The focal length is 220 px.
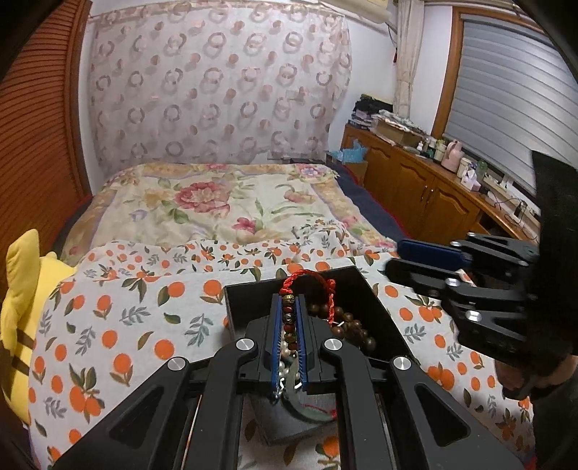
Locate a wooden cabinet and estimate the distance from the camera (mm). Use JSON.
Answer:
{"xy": [436, 191], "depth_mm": 1179}

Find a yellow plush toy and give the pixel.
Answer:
(21, 289)

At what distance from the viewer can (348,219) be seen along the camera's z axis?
0.895 metres

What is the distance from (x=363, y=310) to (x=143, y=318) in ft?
0.735

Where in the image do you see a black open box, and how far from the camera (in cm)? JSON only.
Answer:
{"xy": [365, 289], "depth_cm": 19.8}

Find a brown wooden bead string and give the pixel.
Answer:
(346, 321)

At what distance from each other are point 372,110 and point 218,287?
2083mm

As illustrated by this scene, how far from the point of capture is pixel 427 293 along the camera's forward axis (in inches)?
4.46

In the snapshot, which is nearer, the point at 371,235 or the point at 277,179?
the point at 371,235

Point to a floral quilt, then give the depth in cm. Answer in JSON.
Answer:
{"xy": [216, 202], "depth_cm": 89.9}

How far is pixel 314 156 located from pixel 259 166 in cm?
95.1

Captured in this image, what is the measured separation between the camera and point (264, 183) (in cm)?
109.5

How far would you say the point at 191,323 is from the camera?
0.198 meters

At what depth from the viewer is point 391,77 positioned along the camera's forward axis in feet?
5.254

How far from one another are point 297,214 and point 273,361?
33.58 inches

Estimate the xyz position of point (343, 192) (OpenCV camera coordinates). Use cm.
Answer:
(29.3, -28.5, 114.2)

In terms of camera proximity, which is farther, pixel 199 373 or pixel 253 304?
pixel 253 304

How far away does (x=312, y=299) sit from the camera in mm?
210

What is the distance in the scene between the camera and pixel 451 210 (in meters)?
1.091

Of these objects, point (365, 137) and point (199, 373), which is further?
point (365, 137)

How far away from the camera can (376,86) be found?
1.687 m

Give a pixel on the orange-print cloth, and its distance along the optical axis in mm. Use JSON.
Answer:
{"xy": [144, 307], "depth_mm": 196}

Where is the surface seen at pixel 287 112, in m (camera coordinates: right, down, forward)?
(-0.011, -1.172, 1.709)
